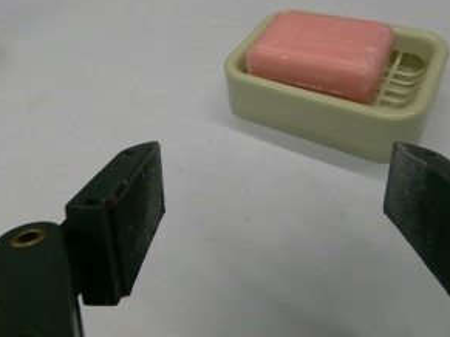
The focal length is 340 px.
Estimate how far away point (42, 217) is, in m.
0.197
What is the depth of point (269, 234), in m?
0.170
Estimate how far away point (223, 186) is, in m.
0.193
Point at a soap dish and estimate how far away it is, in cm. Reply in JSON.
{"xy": [354, 127], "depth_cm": 17.9}
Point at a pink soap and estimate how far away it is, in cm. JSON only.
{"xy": [319, 53], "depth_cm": 18.5}
